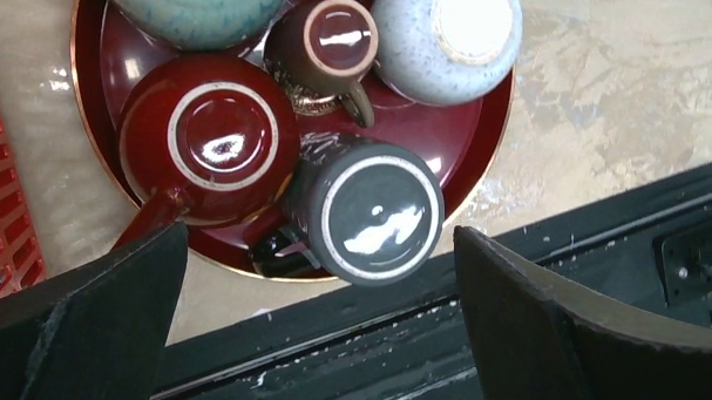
Input: To spot the dark red mug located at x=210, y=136 near the end of an edge-to-edge sweep of the photo, should the sweep begin at the right or left edge?
A) left B) right
Output: B
Input: Imagine arms parked at each side of the frame. Which arm, right or left, would need to stretch more to reach the dark red mug?
A) right B) left
Output: A
